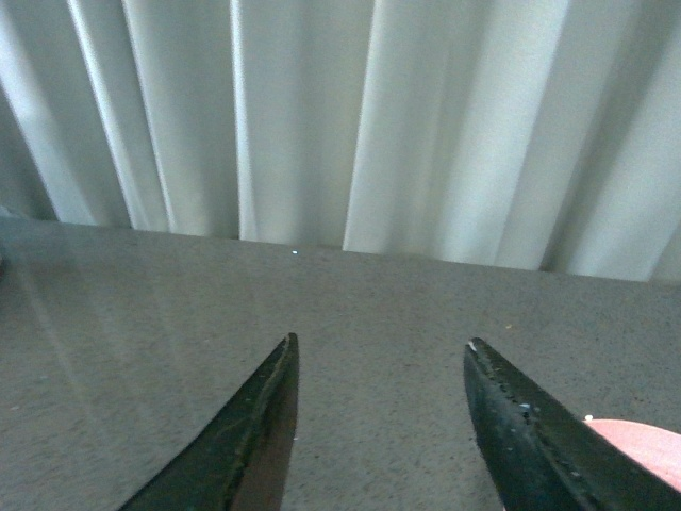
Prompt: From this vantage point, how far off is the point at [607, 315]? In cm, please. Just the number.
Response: 50.4

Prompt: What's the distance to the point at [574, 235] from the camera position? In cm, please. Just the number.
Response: 56.4

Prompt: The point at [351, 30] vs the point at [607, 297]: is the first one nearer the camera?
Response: Yes.

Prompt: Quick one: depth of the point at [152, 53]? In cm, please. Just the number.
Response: 47.3

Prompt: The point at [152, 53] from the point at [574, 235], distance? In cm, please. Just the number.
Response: 56.7

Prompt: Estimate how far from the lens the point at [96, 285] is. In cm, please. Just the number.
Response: 54.2

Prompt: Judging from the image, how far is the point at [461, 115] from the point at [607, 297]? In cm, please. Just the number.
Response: 29.6

